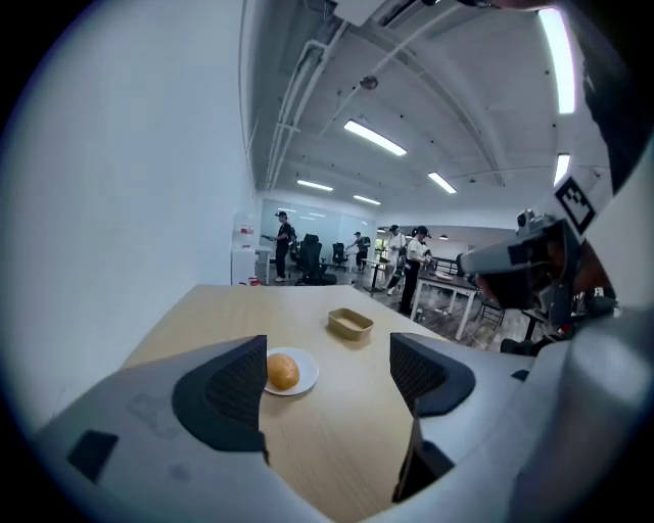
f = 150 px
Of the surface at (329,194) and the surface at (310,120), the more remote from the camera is the surface at (329,194).
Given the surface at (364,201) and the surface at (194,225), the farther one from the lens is the surface at (364,201).
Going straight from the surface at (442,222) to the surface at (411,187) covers 1.65 meters.
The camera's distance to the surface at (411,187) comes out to 4.70 meters.
